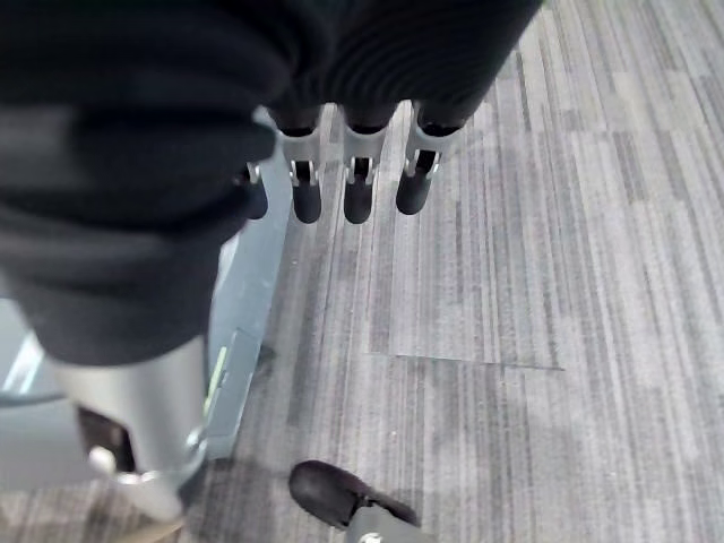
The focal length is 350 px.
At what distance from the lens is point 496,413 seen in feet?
1.684

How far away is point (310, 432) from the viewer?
54.2 centimetres

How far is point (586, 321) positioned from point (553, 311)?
4.7 cm

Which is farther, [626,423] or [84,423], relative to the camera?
[626,423]

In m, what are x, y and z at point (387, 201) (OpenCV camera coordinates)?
(0.064, -0.172, 0.678)

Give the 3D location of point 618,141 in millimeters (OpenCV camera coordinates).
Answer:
(485, -275, 651)

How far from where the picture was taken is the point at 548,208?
0.620 m

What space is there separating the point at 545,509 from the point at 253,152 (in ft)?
1.891

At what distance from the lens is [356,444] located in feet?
1.729

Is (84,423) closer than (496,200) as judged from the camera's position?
Yes

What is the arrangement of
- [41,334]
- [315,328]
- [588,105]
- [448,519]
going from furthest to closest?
[588,105] > [315,328] > [448,519] > [41,334]

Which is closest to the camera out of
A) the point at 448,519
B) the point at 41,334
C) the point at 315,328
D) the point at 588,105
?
the point at 41,334

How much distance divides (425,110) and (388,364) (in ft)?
1.601

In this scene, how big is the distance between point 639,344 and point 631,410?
0.097 metres

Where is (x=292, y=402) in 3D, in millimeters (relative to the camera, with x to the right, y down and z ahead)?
(-98, 176, 563)

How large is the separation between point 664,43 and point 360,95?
3.377ft

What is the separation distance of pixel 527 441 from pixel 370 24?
55.8 centimetres

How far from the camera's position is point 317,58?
0.201 ft

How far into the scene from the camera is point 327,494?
489 millimetres

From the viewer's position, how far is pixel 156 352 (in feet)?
0.232

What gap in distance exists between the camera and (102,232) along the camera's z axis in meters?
0.055

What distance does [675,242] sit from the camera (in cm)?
56.9
